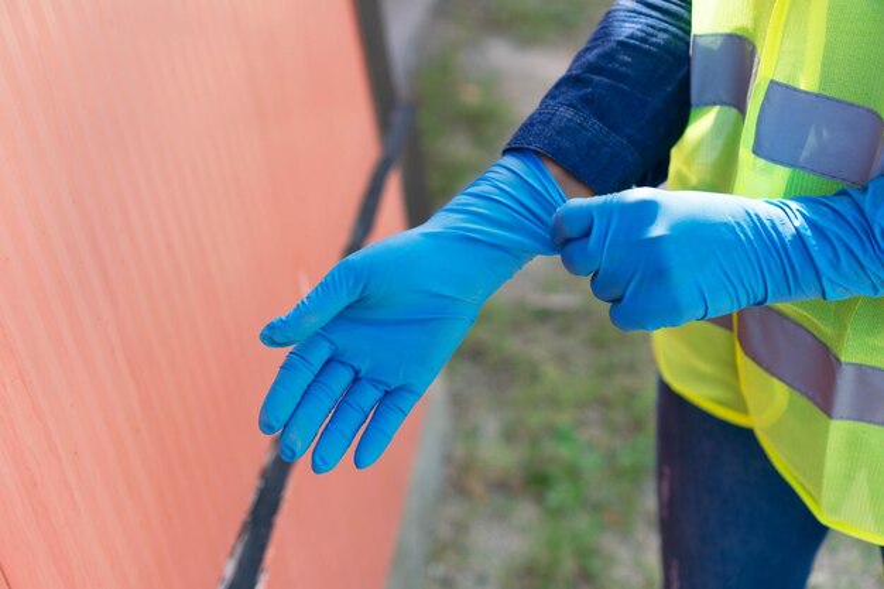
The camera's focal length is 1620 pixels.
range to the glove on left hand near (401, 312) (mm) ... 918
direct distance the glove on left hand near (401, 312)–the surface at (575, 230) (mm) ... 110
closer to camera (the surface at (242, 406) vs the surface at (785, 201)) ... surface at (785, 201)
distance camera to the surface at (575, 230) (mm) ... 889
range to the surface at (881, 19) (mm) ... 849
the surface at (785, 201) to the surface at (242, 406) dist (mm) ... 378
